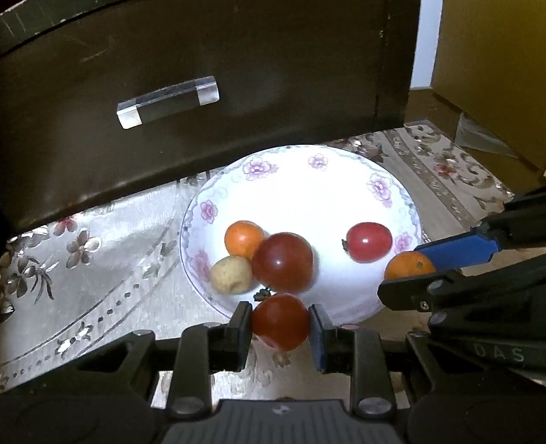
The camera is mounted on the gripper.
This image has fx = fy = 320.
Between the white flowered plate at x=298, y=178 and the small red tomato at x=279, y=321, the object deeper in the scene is the white flowered plate.
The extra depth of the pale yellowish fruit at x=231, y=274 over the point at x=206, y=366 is 12cm.
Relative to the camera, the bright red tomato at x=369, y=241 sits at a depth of 21cm.
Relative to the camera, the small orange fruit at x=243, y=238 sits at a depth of 22cm.
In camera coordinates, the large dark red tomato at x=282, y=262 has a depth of 20cm.
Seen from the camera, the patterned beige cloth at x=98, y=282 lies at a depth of 24cm.
